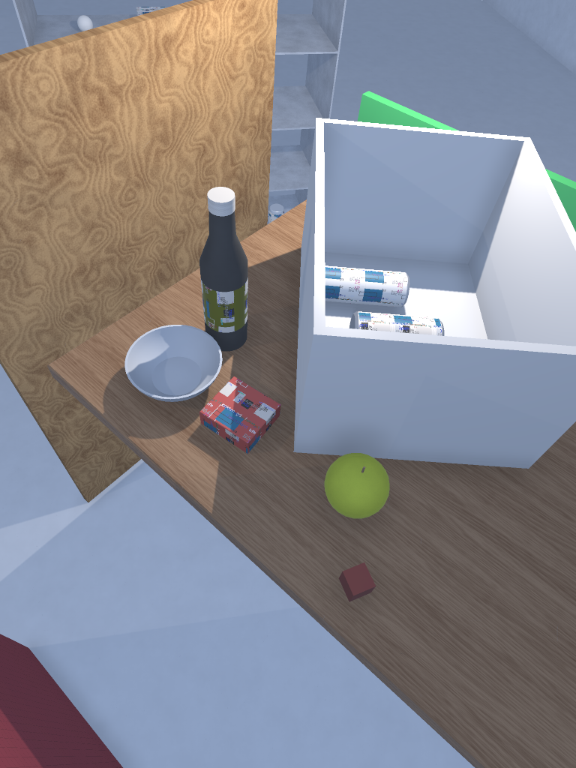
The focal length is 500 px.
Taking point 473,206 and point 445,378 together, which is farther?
point 473,206

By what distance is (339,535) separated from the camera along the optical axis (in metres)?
0.571

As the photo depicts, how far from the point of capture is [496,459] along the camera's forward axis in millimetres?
624

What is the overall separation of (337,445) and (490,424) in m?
0.176

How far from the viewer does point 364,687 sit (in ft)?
3.777

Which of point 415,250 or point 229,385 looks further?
point 415,250

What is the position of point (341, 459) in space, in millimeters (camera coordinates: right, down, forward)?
(60, 85, 564)

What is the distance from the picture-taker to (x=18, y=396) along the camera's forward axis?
5.069ft

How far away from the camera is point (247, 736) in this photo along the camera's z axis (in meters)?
1.082

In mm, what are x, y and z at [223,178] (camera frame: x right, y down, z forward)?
(-133, -427, 1044)

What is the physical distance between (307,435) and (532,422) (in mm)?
251

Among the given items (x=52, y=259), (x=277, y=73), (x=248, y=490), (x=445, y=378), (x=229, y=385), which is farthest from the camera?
(x=277, y=73)

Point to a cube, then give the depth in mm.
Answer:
(357, 582), 516 mm

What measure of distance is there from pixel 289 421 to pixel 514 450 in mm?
277

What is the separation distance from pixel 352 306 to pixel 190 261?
18.86 inches

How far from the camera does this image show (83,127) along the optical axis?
745mm

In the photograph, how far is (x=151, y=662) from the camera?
45.27 inches

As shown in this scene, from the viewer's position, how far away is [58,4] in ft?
11.162

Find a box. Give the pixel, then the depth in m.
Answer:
[240,414], 0.624 m
